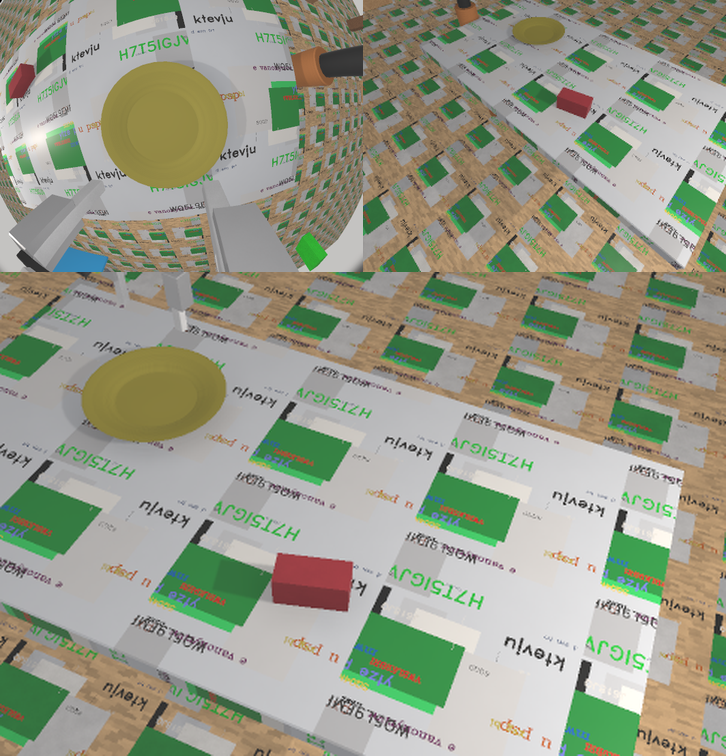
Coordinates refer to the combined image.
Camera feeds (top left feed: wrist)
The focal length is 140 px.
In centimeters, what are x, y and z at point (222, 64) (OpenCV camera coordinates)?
(6.4, -11.1, 19.9)

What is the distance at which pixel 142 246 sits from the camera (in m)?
1.15

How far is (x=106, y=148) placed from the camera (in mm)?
211

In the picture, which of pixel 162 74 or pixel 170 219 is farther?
pixel 170 219

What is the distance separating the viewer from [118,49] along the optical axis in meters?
0.19

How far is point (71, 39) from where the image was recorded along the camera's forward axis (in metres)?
0.18

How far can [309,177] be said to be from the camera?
982 mm

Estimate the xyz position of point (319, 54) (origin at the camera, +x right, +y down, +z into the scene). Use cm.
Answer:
(28.8, -17.7, 16.4)

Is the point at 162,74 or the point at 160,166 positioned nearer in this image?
the point at 162,74

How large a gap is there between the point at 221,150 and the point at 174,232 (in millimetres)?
1231

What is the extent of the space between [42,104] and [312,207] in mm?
2309

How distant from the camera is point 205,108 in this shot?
20.4 cm

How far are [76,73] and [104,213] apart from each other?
0.30 metres

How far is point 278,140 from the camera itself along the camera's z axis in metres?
0.23

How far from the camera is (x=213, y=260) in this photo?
1.22 meters

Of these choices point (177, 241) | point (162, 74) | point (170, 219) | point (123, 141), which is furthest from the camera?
point (177, 241)

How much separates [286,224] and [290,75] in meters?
1.79

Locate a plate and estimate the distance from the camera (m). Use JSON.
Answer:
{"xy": [164, 124], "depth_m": 0.216}
